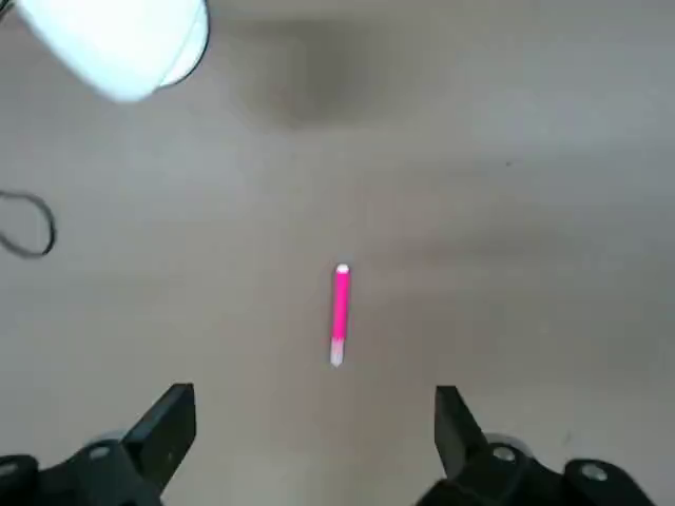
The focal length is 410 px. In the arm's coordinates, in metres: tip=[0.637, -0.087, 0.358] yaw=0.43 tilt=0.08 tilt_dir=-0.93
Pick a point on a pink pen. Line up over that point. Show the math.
Pink pen: at (340, 315)
Where the gripper would land: (332, 241)
Offset right in the image: about 0.008 m
Offset up in the image: about -0.095 m
Image right, in the arm's axes = (cos(yaw), sin(yaw)) = (cos(0.43), sin(0.43)) = (0.909, 0.417)
Image up, in the arm's axes = (-sin(yaw), cos(yaw)) = (-0.417, 0.909)
Move = offset right * image right + offset up * image up = 0.008 * (0.909, 0.417) + (-0.095) * (-0.417, 0.909) = (0.047, -0.083) m
Goal = tip + move = (0.637, -0.087) + (0.047, -0.083) = (0.684, -0.170) m
Distance to move = sqrt(0.047^2 + (-0.083)^2) = 0.095 m
Lined up to begin with (within 0.02 m)? 0.095 >= 0.02, so no
